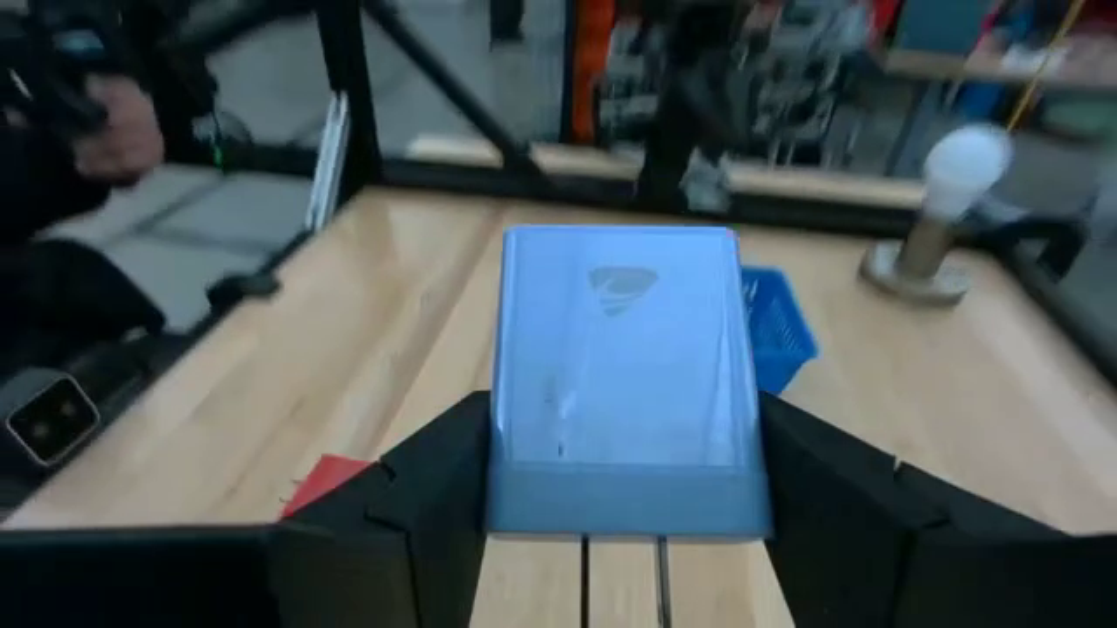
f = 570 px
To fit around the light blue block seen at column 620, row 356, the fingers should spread 4 cm.
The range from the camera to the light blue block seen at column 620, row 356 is 10 cm.
